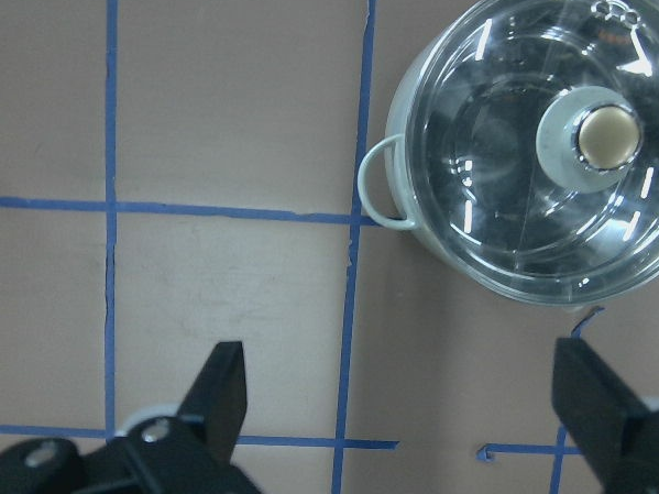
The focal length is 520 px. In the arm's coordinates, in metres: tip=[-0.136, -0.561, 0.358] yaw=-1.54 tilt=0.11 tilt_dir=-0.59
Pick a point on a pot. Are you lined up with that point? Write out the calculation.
Pot: at (541, 147)
Spot straight below the gripper: (358, 225)
Offset right in the picture ≈ 0.119 m
Offset up in the picture ≈ 0.069 m
Picture right, in the arm's axes = (cos(yaw), sin(yaw)) = (cos(-1.54), sin(-1.54)) = (0.031, -1.000)
Picture up, in the arm's axes = (-sin(yaw), cos(yaw)) = (1.000, 0.031)
Move = offset right × picture right + offset up × picture up = 0.119 × (0.031, -1.000) + 0.069 × (1.000, 0.031) = (0.073, -0.117) m
Goal = tip + move = (-0.136, -0.561) + (0.073, -0.117) = (-0.063, -0.678) m
Length of the move = √(0.073² + (-0.117)²) = 0.138 m
Lined up (within 0.02 m)? 0.138 ≥ 0.02, so no
